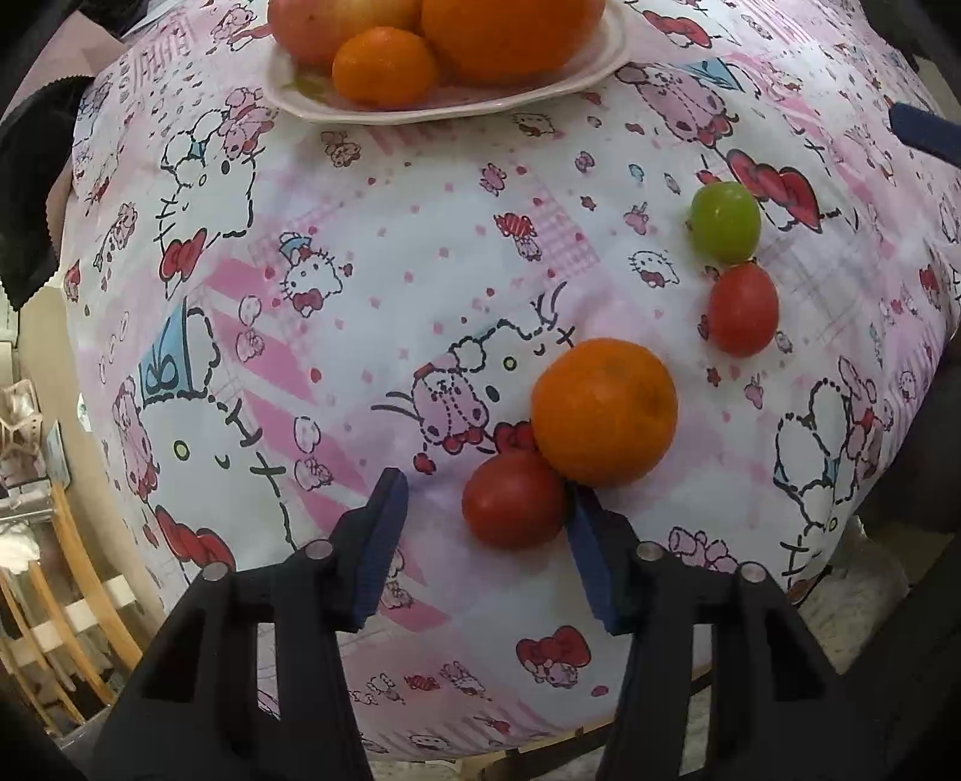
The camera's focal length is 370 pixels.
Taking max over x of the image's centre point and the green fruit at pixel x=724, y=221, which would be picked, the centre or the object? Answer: the object
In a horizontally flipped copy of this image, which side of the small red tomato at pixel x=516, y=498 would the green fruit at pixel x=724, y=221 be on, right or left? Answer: left
